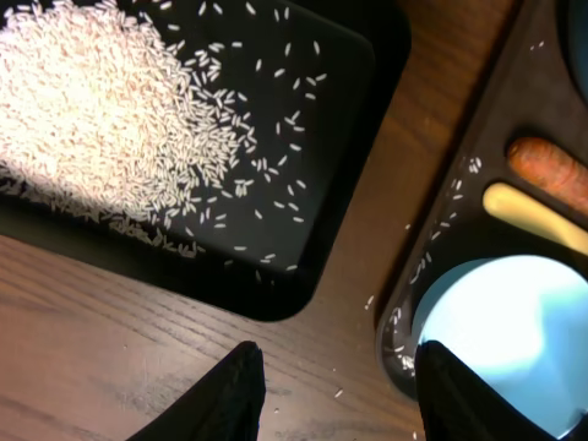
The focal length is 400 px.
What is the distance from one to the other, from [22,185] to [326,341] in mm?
204

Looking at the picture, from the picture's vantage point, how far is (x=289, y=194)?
0.249 m

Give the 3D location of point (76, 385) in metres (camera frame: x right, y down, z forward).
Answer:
(-0.134, 0.103, 0.261)

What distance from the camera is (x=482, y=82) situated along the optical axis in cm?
24.8

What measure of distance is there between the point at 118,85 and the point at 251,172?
90 mm

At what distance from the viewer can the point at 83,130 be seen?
24.3 centimetres

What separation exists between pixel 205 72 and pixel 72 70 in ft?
0.241

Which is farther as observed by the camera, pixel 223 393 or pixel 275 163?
pixel 275 163

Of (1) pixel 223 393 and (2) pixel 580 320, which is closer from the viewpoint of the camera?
(1) pixel 223 393

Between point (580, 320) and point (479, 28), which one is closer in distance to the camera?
point (580, 320)

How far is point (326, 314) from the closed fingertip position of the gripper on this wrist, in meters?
0.169

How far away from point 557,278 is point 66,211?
0.292m

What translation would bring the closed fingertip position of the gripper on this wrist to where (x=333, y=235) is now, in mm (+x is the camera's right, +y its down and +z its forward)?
(15, -25, 140)

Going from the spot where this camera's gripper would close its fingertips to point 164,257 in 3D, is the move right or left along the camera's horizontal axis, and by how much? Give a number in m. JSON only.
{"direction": "left", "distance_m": 0.086}

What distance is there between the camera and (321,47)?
24.2cm

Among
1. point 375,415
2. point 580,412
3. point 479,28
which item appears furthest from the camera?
point 375,415

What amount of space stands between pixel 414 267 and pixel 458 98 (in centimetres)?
11.4

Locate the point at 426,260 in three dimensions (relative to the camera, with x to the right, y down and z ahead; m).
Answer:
(0.088, 0.026, 0.255)

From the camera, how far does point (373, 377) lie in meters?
0.266

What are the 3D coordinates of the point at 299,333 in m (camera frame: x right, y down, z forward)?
(0.004, 0.074, 0.262)

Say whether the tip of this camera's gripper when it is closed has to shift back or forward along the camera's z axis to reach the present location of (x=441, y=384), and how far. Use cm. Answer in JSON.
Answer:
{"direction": "back", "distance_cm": 2.3}

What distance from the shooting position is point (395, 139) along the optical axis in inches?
9.87

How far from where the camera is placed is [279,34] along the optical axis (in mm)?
241

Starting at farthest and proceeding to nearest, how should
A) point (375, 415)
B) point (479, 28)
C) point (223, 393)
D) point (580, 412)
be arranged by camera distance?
point (375, 415) → point (479, 28) → point (580, 412) → point (223, 393)

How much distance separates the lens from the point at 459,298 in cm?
25.4

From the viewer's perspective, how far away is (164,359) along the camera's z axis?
0.261 m

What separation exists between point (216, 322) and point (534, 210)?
0.219m
